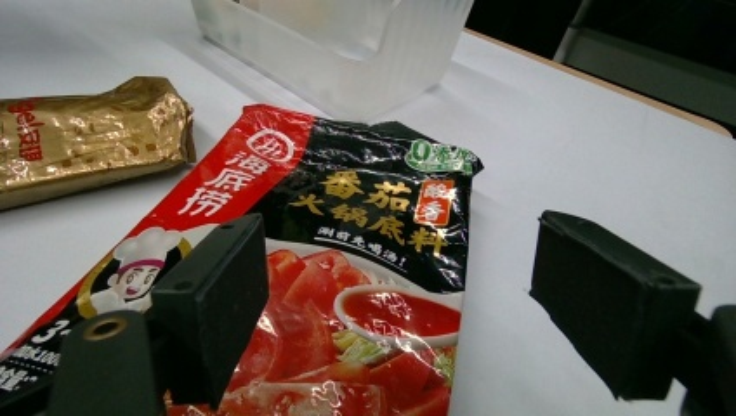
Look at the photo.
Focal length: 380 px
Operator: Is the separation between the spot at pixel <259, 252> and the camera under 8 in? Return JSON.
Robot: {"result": true}
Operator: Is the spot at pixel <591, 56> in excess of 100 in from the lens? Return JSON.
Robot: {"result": false}
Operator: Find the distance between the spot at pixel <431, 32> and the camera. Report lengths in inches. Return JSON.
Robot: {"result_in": 10.8}
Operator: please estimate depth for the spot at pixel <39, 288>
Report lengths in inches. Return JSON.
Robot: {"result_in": 6.5}
